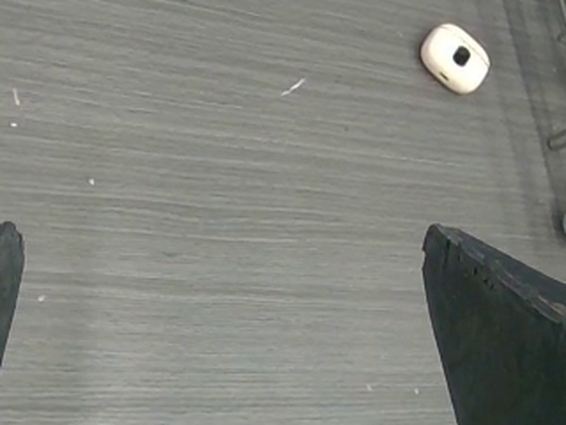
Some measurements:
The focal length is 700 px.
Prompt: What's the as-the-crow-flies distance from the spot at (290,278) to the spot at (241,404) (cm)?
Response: Around 8.1 cm, point to point.

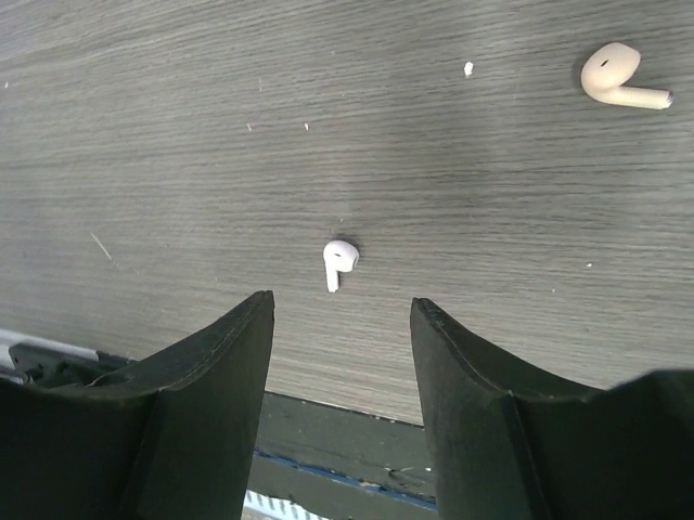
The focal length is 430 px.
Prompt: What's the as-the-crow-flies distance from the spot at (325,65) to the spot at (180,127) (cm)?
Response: Around 9.9 cm, point to point.

